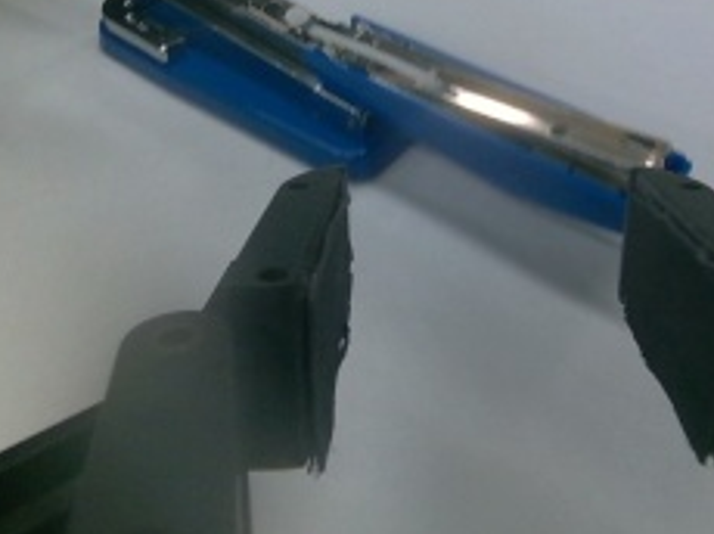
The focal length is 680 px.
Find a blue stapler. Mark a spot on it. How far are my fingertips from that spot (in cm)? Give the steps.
Where the fingertips would meet: pixel (480, 215), depth ≈ 11.2 cm
Blue stapler: pixel (339, 91), depth ≈ 20.4 cm
Forward = object depth - fingertip depth = 20.4 - 11.2 = 9.2 cm
Right of the fingertips ≈ -3.5 cm
Down from the fingertips ≈ -3.2 cm
Total distance = √(forward² + right² + down²) = √(9.2² + (-3.5)² + (-3.2)²) = 10.4 cm
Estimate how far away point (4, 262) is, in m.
0.186
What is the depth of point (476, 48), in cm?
25.8
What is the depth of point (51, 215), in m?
0.198
